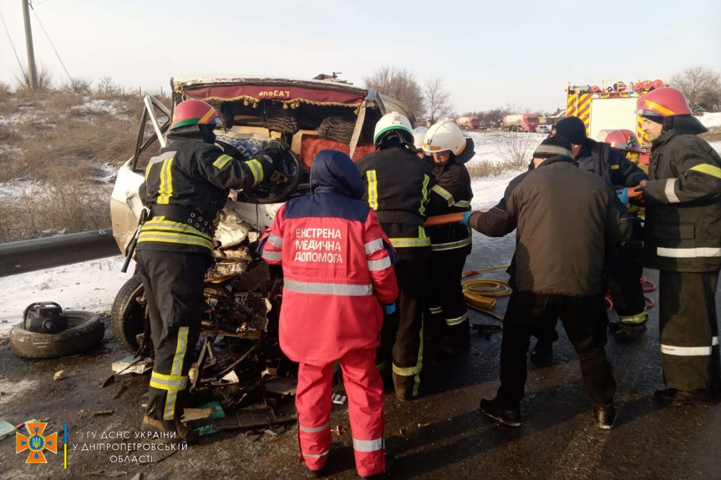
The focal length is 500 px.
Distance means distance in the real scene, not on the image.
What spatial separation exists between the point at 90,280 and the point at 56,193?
3499mm

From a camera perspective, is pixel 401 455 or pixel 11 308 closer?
pixel 401 455

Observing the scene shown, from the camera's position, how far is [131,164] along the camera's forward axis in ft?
14.9

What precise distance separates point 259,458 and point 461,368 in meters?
1.78

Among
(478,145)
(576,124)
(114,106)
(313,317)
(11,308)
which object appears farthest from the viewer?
(478,145)

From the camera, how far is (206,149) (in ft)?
10.4

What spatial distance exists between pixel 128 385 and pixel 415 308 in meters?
2.22

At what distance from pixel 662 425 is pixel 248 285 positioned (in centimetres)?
289

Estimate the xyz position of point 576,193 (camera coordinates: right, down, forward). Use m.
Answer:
(1.26, -0.27, 2.90)

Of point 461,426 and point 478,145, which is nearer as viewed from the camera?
point 461,426

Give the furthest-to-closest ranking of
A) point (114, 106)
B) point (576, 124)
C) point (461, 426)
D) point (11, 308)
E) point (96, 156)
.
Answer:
point (114, 106)
point (96, 156)
point (11, 308)
point (576, 124)
point (461, 426)

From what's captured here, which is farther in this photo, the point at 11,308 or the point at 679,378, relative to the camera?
the point at 11,308

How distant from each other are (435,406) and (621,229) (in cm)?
164

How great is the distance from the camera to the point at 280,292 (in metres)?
3.61

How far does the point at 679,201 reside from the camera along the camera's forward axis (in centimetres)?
331

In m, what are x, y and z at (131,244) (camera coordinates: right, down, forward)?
(-1.76, 0.03, 3.81)

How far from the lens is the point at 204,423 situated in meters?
3.19

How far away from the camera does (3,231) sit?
775 centimetres

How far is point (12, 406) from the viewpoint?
3.45 m

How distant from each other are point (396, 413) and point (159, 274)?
1776 millimetres

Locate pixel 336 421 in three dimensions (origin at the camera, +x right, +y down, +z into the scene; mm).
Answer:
(-152, 1176, 3209)

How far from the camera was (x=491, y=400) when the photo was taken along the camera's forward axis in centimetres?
321

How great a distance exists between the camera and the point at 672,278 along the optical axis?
344 centimetres
